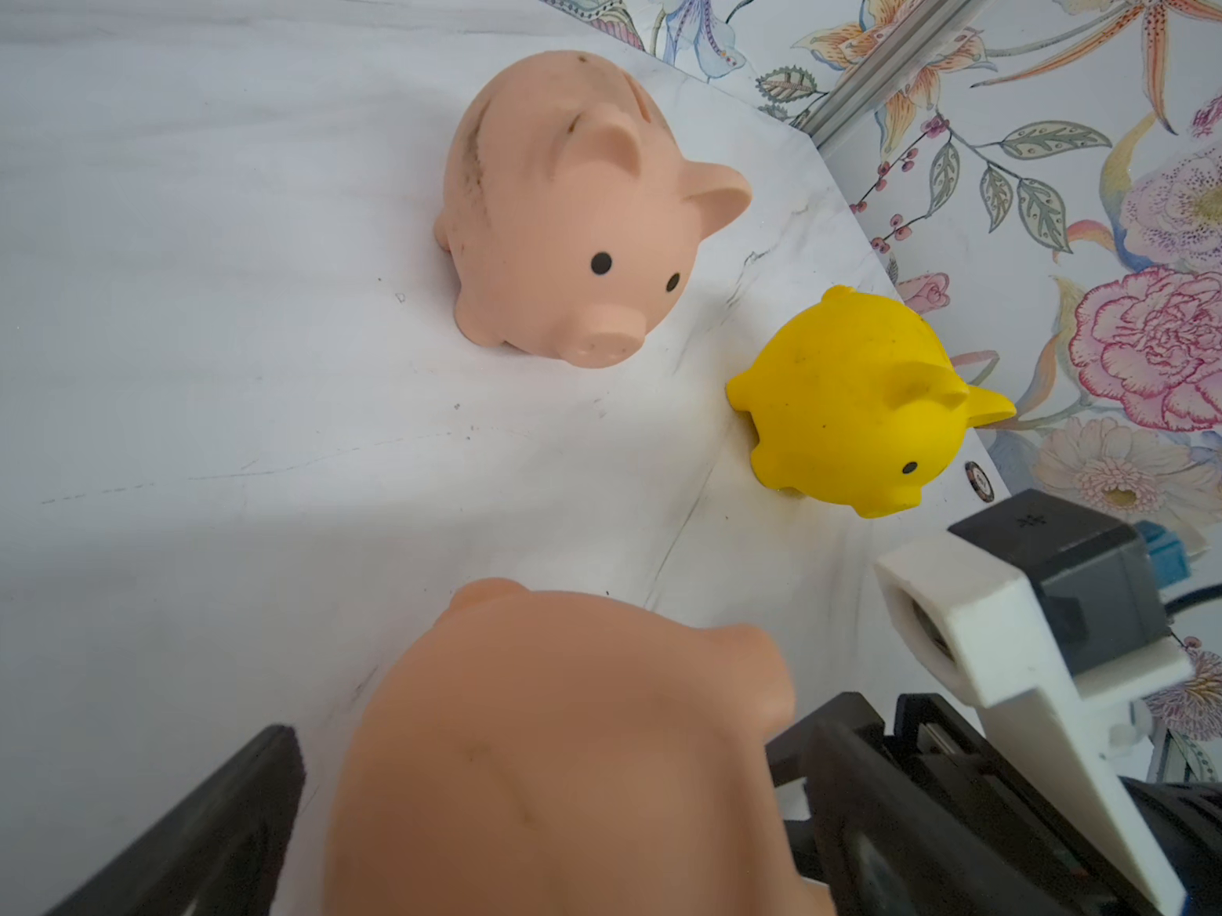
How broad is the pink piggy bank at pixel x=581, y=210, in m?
0.103 m
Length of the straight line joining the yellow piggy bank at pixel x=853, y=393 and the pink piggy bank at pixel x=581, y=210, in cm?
17.1 cm
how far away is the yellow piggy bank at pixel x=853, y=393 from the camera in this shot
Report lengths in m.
0.262 m
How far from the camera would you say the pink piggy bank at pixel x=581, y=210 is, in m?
0.176 m
